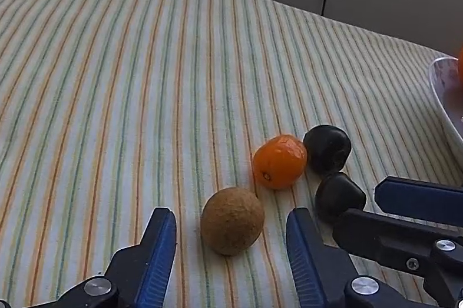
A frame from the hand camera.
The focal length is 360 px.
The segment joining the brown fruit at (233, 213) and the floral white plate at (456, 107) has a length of 22.8 centimetres.
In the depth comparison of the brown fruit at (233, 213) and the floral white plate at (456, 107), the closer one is the brown fruit.
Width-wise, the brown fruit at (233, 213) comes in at 2.5 centimetres.
